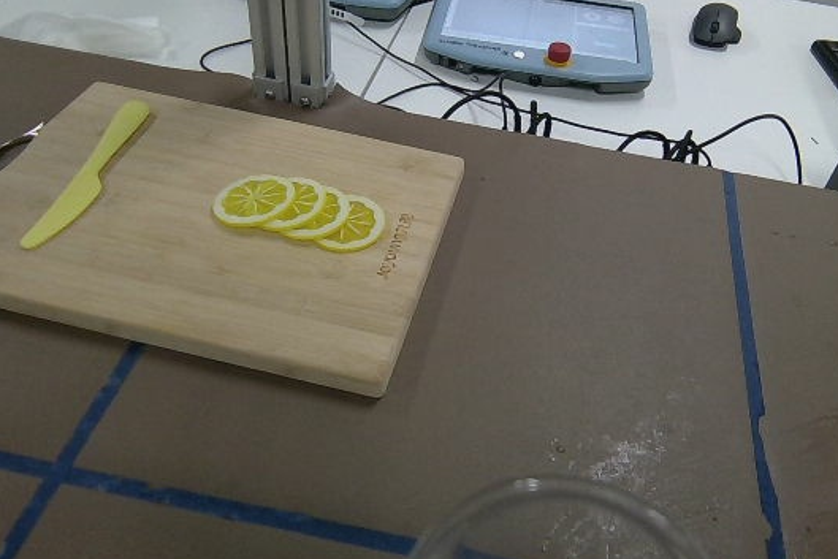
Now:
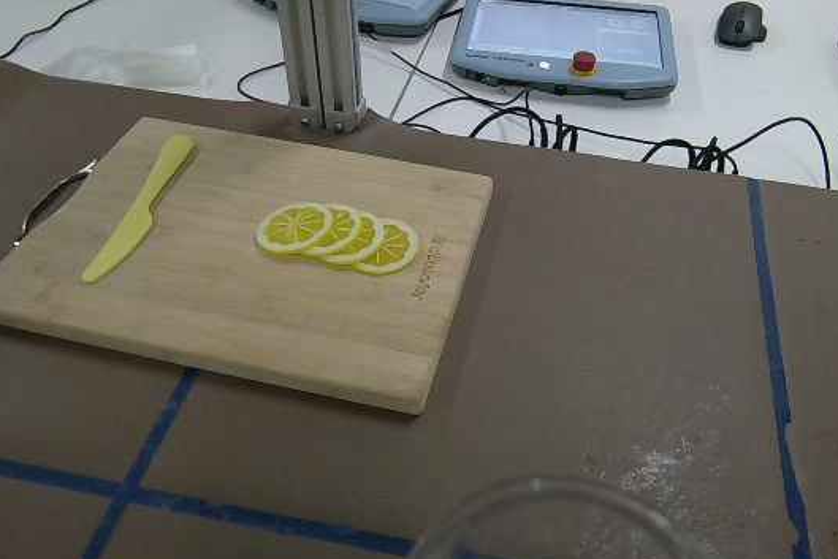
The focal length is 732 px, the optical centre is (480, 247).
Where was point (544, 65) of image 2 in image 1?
[518, 54]
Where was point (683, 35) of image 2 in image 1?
[658, 33]
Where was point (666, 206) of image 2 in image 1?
[640, 195]
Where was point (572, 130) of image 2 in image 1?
[546, 117]
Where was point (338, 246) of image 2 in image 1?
[299, 220]
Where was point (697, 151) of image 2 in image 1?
[672, 144]
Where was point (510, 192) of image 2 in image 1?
[483, 175]
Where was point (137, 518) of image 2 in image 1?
[69, 500]
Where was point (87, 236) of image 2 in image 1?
[29, 201]
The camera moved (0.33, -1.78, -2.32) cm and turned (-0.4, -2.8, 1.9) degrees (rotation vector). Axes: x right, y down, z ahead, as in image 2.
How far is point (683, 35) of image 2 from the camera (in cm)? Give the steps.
Match in image 1: (658, 33)
Lens distortion: small
With the camera's turn undone = (658, 33) rotated by (0.4, 2.8, -1.9) degrees = (689, 18)
Disparity in y = 18 - 35 = -17 px
Pixels from centre = 18 - 247 = -229 px
Depth = (focal length * move down - pixels from centre * move ahead) / disparity = (732 * (-1.78) - (-229) * (-2.32)) / (-17) = (-1302.96 - 531.28) / (-17) = -1834.24 / (-17) = 107.9 cm
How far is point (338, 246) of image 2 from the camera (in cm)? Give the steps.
Match in image 1: (299, 220)
Lens distortion: small
With the camera's turn undone = (299, 220) rotated by (0.4, 2.8, -1.9) degrees = (336, 221)
Disparity in y = 221 - 246 = -25 px
Pixels from centre = 221 - 247 = -26 px
Depth = (focal length * move down - pixels from centre * move ahead) / disparity = (732 * (-1.78) - (-26) * (-2.32)) / (-25) = (-1302.96 - 60.32) / (-25) = -1363.28 / (-25) = 54.5 cm
